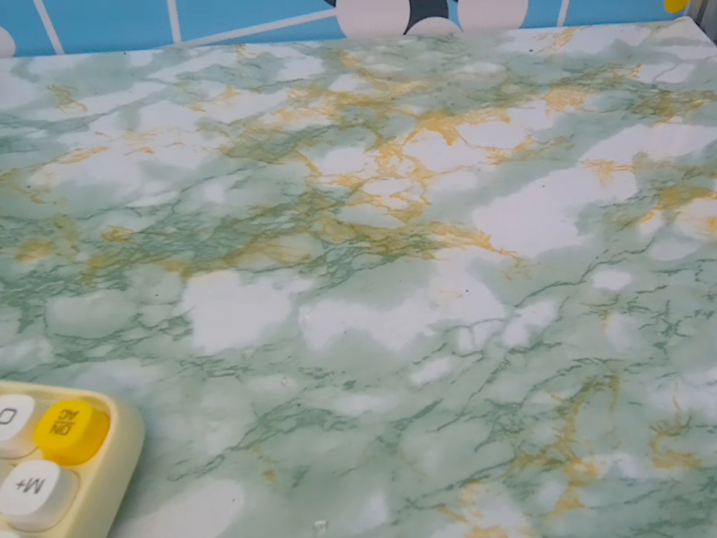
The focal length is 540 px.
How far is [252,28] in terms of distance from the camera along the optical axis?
16.48 inches

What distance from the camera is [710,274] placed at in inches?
8.79

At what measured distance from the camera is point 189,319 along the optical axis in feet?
0.753

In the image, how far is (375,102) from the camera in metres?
0.329

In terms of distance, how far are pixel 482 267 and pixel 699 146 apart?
0.507 ft

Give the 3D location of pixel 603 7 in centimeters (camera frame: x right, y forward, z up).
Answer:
(19.3, 40.8, 19.1)

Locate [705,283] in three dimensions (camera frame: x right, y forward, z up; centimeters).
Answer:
(15.2, 22.0, -0.6)

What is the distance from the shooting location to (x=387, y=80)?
0.344 metres

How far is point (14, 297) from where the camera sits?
245mm

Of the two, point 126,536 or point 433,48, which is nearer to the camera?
point 126,536

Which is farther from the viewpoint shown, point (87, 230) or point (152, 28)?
point (152, 28)

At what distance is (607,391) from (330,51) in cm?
27.7

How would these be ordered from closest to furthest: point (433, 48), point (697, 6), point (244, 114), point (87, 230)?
point (87, 230)
point (244, 114)
point (433, 48)
point (697, 6)

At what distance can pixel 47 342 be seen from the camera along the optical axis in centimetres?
22.8

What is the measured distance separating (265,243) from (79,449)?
0.372 ft

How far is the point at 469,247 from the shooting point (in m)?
0.245

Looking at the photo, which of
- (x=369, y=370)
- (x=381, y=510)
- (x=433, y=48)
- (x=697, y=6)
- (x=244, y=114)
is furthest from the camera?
(x=697, y=6)

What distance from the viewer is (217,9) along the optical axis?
410 mm

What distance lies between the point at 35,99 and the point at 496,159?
0.904ft

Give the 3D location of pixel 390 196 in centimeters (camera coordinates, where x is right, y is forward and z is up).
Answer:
(1.8, 27.2, 3.4)

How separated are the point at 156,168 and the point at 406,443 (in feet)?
0.645

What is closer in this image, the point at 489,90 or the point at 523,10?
the point at 489,90

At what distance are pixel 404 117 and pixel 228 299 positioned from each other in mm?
150
